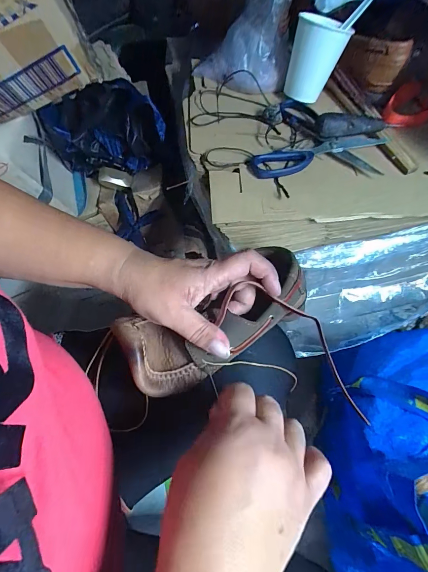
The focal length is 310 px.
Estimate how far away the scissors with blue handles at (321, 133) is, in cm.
40.5
